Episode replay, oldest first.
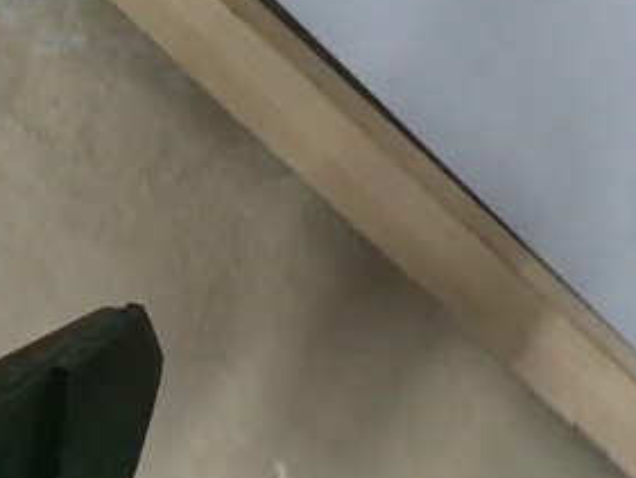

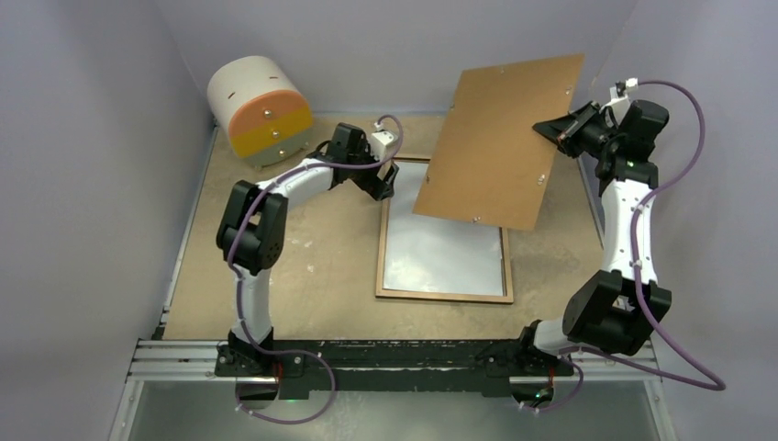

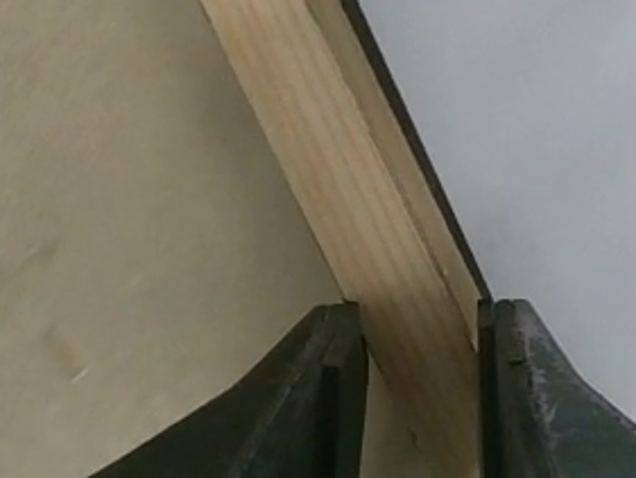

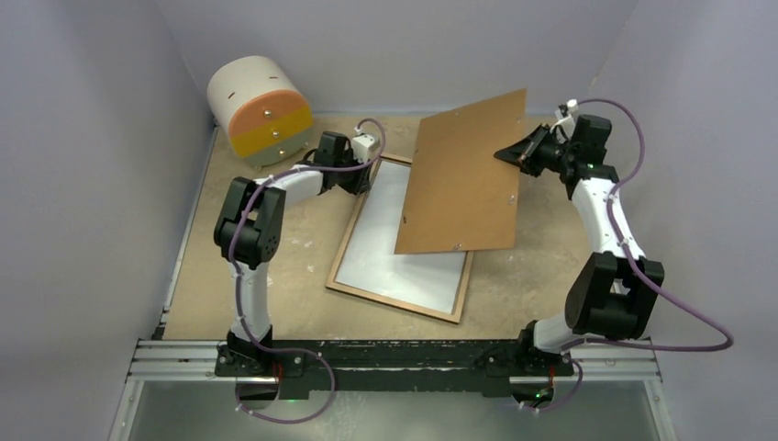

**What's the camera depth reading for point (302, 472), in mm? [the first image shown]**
205

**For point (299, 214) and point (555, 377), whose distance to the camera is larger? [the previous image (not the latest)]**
point (299, 214)

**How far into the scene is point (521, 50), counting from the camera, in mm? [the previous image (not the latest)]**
159

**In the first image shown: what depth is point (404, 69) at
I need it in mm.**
196

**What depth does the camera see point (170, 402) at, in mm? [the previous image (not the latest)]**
168

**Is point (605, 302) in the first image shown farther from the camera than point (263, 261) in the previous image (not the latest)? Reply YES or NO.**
YES

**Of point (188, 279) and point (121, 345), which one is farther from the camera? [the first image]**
point (188, 279)

